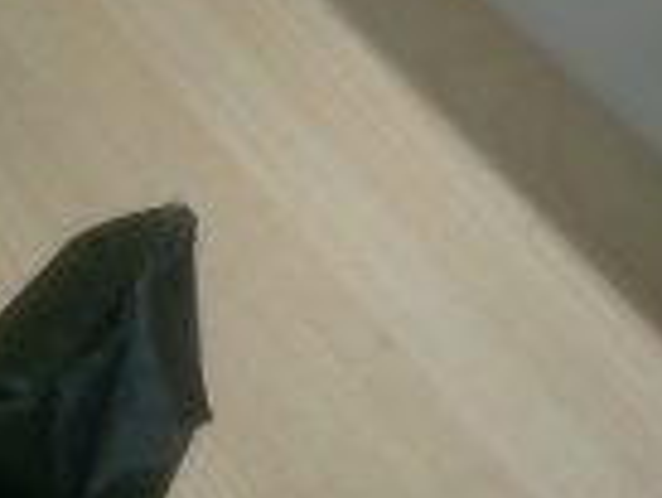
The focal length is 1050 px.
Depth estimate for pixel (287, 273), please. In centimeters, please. 23.1cm
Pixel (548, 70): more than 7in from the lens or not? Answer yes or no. yes
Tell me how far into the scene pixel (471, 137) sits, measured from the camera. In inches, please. 9.5in
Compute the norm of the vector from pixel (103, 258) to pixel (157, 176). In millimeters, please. 163mm
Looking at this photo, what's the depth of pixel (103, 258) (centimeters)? 8.9cm
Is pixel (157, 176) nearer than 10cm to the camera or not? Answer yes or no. no
